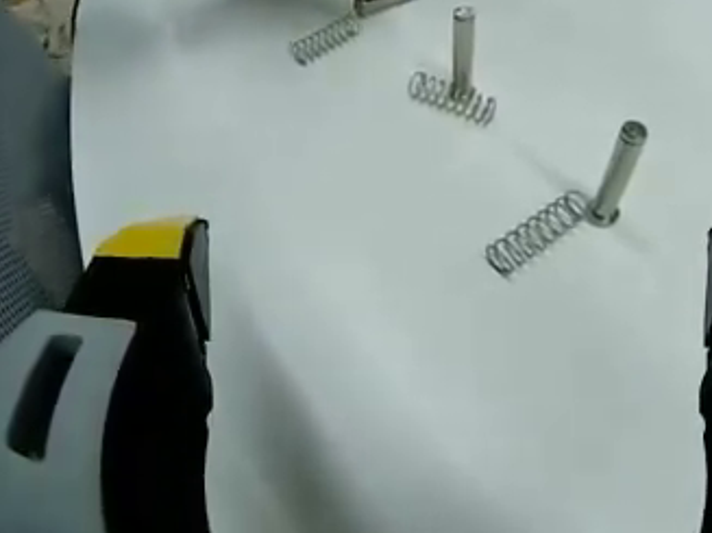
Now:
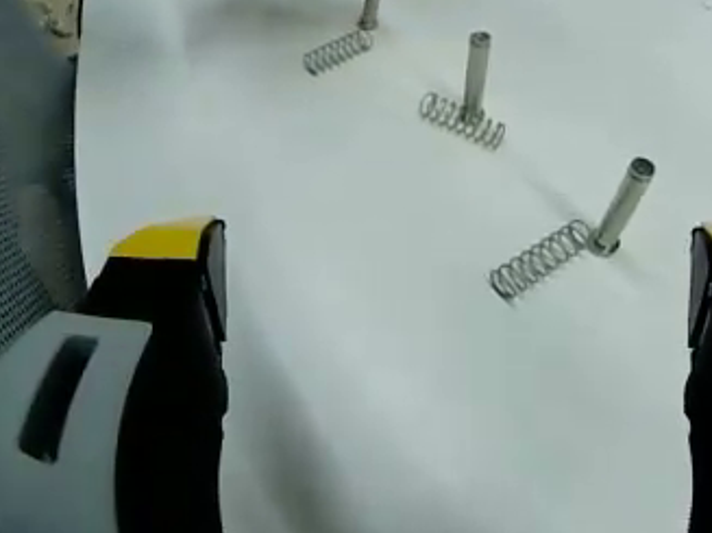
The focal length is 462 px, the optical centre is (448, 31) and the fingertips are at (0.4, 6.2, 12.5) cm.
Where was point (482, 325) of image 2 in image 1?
[479, 301]
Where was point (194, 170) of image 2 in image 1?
[190, 168]
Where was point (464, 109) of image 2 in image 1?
[453, 86]
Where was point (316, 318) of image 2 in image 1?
[311, 306]
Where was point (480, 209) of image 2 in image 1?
[471, 186]
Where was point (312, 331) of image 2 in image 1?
[307, 320]
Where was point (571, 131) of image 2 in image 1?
[563, 102]
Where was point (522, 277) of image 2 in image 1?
[519, 251]
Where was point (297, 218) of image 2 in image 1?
[289, 207]
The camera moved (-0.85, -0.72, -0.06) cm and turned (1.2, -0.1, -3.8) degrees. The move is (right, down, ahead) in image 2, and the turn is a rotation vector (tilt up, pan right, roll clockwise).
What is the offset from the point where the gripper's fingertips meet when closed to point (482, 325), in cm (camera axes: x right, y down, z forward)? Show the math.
Same point in image 1: (479, 301)
Lens distortion: too large to triangulate
Estimated depth ≈ 16.5 cm
Right of the camera ≈ 1.4 cm
Down from the camera ≈ 12.3 cm
From the fingertips = (right, down, depth) − fingertips = (1.4, 12.3, 16.5) − (0.4, 6.2, 12.5) = (1.0, 6.1, 4.0) cm
If I closed now, would that point be between the fingertips? no
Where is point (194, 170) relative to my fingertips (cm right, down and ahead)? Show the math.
Same point in image 1: (190, 168)
Lens distortion: too large to triangulate
Estimated depth ≈ 22.0 cm
Right of the camera ≈ -14.1 cm
Down from the camera ≈ 7.7 cm
From the fingertips = (right, down, depth) − fingertips = (-14.1, 7.7, 22.0) − (0.4, 6.2, 12.5) = (-14.5, 1.5, 9.5) cm
If I closed now, would that point be between the fingertips? no
